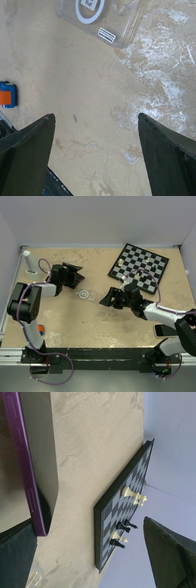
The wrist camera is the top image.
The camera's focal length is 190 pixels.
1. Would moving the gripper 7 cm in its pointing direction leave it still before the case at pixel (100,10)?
Yes.
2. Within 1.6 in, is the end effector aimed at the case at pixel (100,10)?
Yes.
